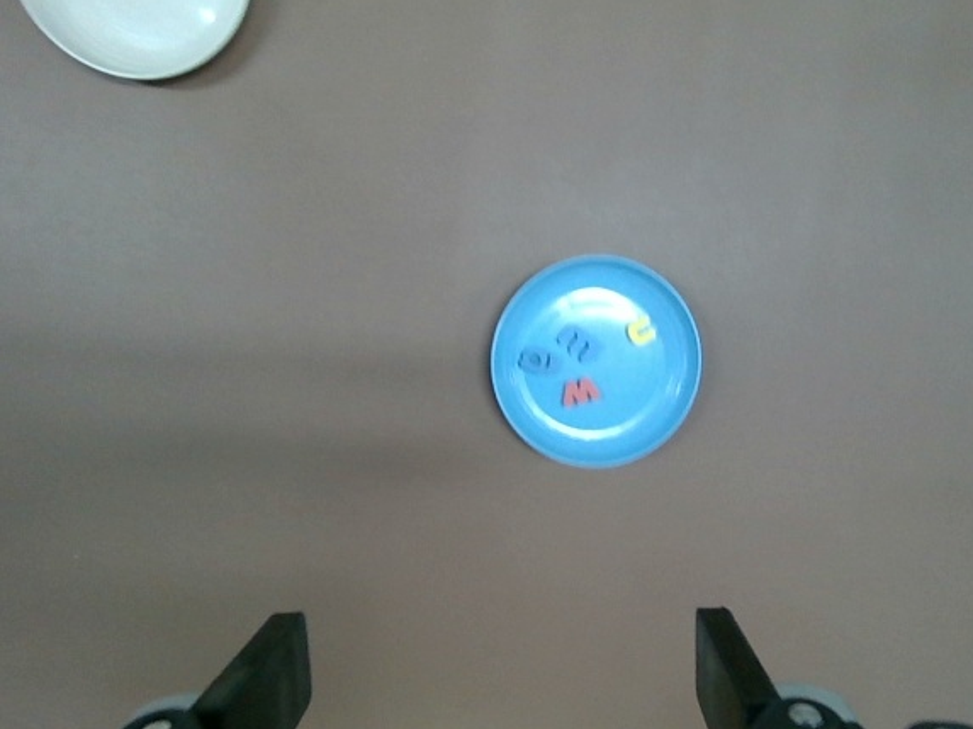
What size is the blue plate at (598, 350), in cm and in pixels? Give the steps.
Real size ≈ 19.7 cm
Edge pixels: (596, 257), (596, 466)
Size in the image = 466 − 257 = 209 px
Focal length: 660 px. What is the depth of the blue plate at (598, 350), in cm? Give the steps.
Depth = focal length × real size / size in the image = 660 × 19.7 / 209 = 62.2 cm
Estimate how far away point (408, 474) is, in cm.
64.5
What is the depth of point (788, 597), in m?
0.679
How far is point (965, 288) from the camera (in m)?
0.641
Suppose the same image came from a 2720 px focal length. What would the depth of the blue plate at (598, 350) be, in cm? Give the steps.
Depth = focal length × real size / size in the image = 2720 × 19.7 / 209 = 256.4 cm
